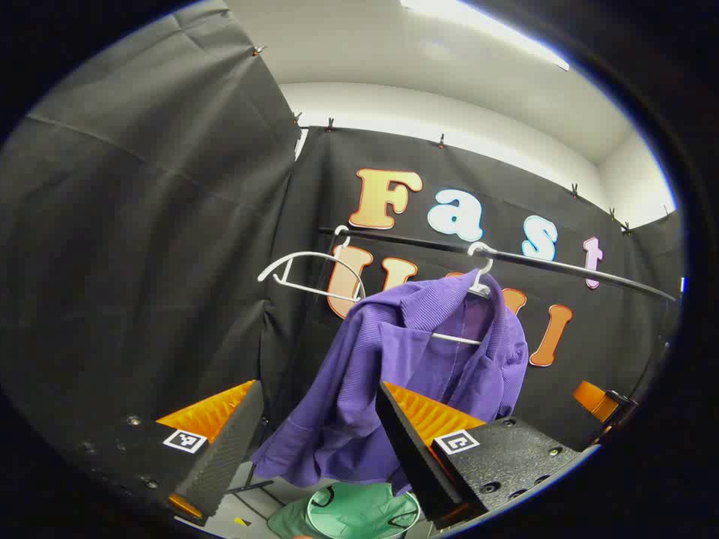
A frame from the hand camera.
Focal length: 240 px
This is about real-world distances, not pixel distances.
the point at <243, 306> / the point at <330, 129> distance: 1113 millimetres
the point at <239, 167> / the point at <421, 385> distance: 866 millimetres
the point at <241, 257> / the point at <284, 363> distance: 575 millimetres
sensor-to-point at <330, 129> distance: 1094 millimetres
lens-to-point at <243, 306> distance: 854 millimetres
